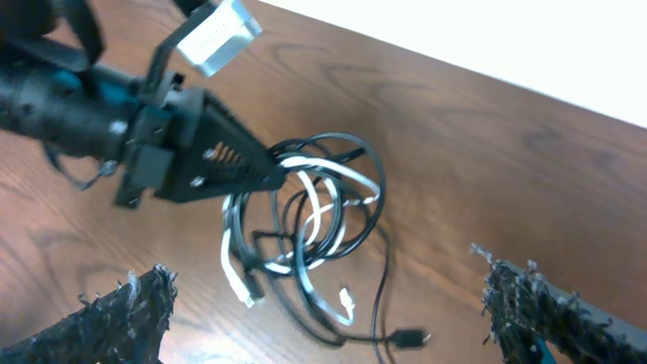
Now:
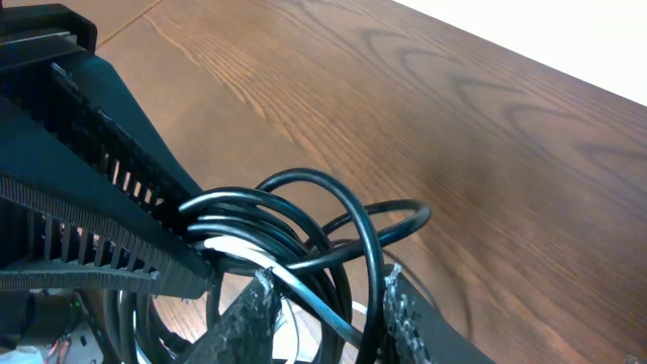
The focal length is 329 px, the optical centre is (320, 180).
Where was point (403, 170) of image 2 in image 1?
hidden
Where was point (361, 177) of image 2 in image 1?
hidden
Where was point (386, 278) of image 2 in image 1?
on the gripper
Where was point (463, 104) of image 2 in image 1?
[335, 89]
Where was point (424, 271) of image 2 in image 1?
hidden
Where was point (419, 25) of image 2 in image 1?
[286, 21]
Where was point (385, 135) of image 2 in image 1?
[269, 129]
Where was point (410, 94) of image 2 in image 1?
[287, 86]
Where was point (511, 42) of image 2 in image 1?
[367, 29]
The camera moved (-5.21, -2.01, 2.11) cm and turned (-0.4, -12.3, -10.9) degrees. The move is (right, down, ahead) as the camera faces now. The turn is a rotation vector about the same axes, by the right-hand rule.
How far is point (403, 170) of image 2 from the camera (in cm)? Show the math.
Same point in image 1: hidden, so can't triangulate
Depth ≈ 47.5 cm
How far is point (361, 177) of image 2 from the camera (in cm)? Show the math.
Same point in image 1: hidden, so can't triangulate
Depth ≈ 48.4 cm
